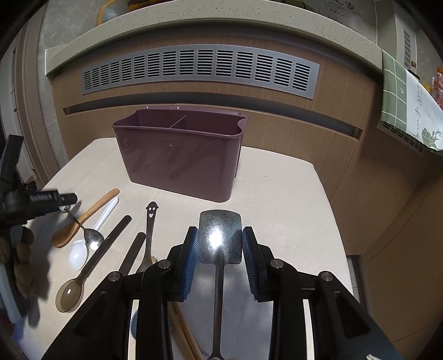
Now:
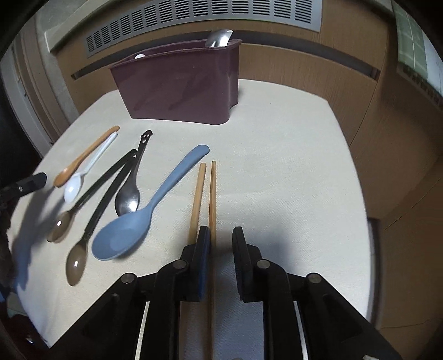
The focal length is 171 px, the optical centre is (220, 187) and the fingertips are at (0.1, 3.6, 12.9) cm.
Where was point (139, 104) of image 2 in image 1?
[138, 165]
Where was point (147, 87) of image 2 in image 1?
[150, 153]
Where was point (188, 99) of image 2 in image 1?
[191, 170]
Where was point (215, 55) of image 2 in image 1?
[224, 141]
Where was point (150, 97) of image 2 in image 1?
[151, 161]
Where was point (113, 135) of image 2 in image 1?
[115, 200]
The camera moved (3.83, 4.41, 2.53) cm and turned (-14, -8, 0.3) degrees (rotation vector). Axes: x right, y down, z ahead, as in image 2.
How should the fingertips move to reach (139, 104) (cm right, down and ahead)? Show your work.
In image 1: (138, 165)
Lens distortion: too large to triangulate
Depth: about 22.0 cm
Right of the camera: about -12.5 cm
Down from the camera: about -12.9 cm
Offset = (right, down, depth) - fingertips = (-12.5, -12.9, 22.0) - (0.1, 3.6, 12.9) = (-12.6, -16.5, 9.1) cm
Between the fingers? no
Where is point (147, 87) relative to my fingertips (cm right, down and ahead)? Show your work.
In image 1: (150, 153)
Lens distortion: too large to triangulate
Depth: about 18.9 cm
Right of the camera: about -9.9 cm
Down from the camera: about -13.7 cm
Offset = (right, down, depth) - fingertips = (-9.9, -13.7, 18.9) - (0.1, 3.6, 12.9) = (-10.0, -17.3, 6.0) cm
Between the fingers? no
